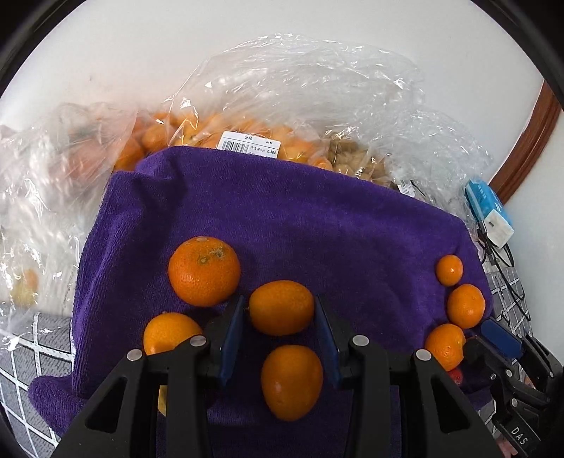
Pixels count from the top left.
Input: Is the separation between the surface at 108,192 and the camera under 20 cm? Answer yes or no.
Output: yes
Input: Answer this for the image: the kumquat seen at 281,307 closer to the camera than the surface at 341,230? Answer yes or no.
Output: yes
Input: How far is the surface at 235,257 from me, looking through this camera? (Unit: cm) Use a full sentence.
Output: The camera's distance to the surface at 235,257 comes out to 12.1 cm.
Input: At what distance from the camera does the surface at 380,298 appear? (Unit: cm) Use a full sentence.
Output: The surface at 380,298 has a depth from the camera of 14.9 cm.
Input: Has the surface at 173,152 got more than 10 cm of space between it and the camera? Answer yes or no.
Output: yes
